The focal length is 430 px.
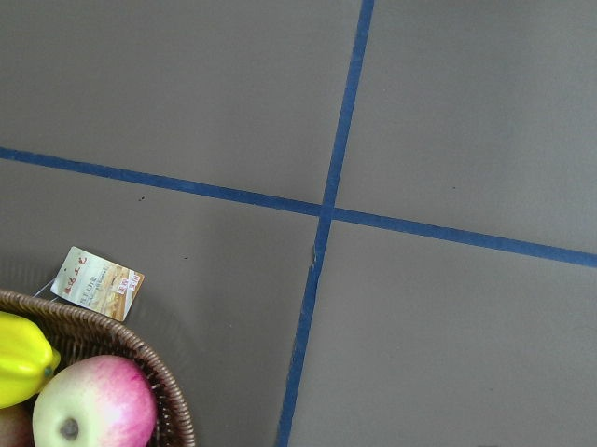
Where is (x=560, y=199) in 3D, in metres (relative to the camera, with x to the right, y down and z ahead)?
(0.203, -0.017, 0.335)

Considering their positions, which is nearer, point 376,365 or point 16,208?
point 376,365

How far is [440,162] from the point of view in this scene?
0.347 meters

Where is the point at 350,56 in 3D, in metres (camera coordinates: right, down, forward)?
(0.042, -0.139, 0.361)

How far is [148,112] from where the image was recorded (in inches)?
14.86

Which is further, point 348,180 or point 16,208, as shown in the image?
point 16,208

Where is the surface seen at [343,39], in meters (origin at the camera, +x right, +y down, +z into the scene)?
(0.037, -0.154, 0.362)

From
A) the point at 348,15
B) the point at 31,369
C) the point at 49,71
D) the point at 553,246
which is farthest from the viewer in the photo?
the point at 49,71

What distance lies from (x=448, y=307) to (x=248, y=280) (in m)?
0.161

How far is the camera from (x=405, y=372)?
0.340m

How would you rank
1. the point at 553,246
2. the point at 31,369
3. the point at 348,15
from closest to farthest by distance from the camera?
the point at 31,369
the point at 553,246
the point at 348,15

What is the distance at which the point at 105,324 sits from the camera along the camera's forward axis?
321 mm

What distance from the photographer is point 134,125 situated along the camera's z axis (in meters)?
0.378

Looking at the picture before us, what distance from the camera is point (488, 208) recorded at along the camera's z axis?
0.341m

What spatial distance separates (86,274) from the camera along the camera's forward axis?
1.190 ft

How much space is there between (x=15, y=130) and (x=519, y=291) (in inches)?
17.84

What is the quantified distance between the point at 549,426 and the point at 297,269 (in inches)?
8.91

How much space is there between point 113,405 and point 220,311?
10.4cm

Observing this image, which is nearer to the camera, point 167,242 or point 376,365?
point 376,365

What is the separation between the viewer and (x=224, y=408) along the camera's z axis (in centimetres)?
35.3

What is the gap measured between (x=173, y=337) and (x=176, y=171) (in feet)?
0.461

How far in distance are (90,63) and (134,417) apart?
301mm

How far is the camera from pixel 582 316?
32.8 cm
